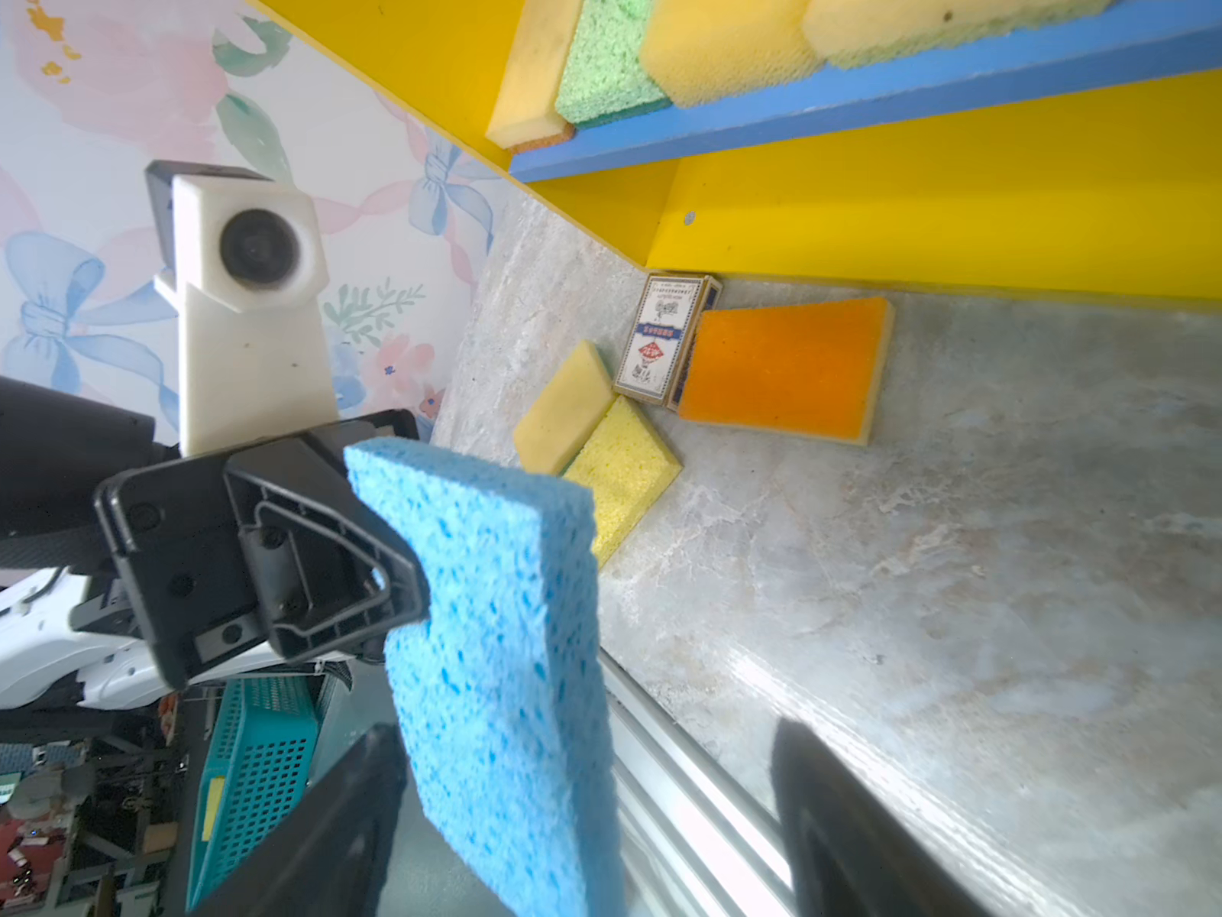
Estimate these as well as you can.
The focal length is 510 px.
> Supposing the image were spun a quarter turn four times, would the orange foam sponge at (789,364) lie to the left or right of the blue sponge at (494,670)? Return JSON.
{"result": "right"}
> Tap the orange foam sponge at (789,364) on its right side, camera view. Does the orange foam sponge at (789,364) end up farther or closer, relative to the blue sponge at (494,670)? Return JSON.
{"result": "closer"}
